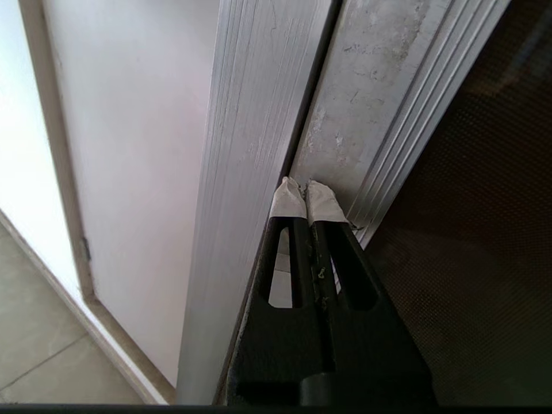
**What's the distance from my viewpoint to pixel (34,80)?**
Approximately 0.632 m.

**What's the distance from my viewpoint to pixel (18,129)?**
Approximately 0.815 m.

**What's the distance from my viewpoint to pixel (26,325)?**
Approximately 1.262 m.

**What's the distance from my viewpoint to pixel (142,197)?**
Approximately 0.640 m.

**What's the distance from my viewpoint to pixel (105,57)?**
Approximately 0.511 m.

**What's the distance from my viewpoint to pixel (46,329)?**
Approximately 1.264 m.

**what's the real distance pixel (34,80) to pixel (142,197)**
Approximately 0.273 m.

